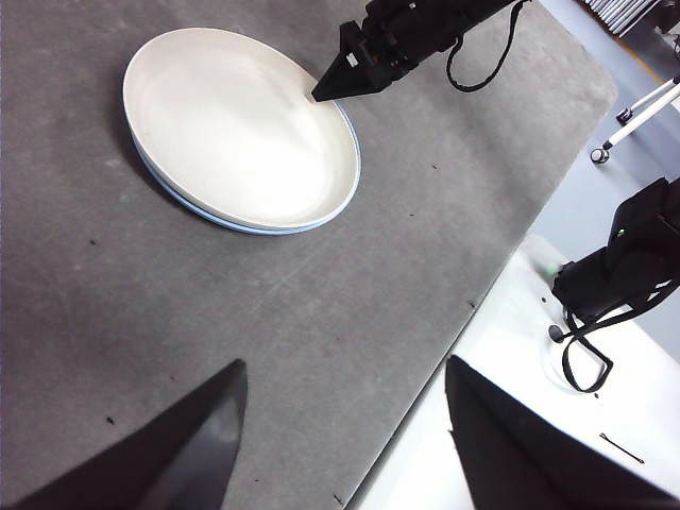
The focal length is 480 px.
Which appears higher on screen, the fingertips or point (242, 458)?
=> The fingertips.
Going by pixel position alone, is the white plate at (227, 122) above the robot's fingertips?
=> Yes.
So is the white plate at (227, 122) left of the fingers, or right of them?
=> Left.
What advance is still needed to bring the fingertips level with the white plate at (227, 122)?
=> 0.342 m.
